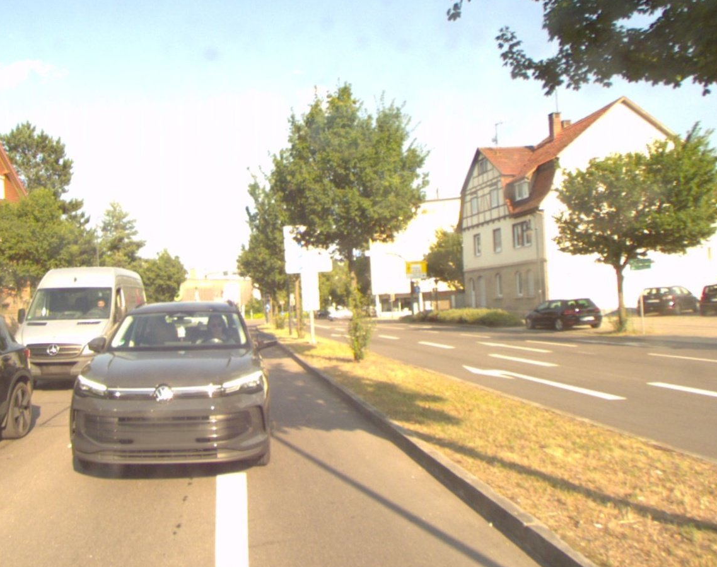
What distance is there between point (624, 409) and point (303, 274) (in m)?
13.4

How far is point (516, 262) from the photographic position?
1553 inches

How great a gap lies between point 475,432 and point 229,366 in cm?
311

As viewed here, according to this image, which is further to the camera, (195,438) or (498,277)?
(498,277)

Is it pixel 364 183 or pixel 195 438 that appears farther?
pixel 364 183

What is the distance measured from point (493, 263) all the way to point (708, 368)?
2814cm

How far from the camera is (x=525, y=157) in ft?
139

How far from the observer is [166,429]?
4.34 metres

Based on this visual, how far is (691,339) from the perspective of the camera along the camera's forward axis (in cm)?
2238

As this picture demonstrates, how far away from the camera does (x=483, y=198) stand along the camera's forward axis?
4322cm

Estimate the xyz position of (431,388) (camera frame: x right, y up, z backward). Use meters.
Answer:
(1.13, -1.83, -10.43)

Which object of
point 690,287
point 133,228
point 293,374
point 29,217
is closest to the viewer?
point 293,374

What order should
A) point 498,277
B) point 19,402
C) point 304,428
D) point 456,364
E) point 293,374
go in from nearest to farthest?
1. point 19,402
2. point 304,428
3. point 293,374
4. point 456,364
5. point 498,277

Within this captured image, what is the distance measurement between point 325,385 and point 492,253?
32.9 metres

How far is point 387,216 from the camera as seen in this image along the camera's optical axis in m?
12.9

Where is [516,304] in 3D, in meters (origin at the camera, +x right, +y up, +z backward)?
(9.32, -1.45, -39.61)

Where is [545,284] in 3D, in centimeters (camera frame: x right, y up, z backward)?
(1009, -19, -3656)

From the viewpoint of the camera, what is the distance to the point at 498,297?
41742 millimetres

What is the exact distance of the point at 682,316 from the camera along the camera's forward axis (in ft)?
107

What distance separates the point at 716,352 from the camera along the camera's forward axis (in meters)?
18.4

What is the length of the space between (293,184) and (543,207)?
26.1m

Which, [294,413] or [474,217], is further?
[474,217]

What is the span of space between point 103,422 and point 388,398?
5770 mm
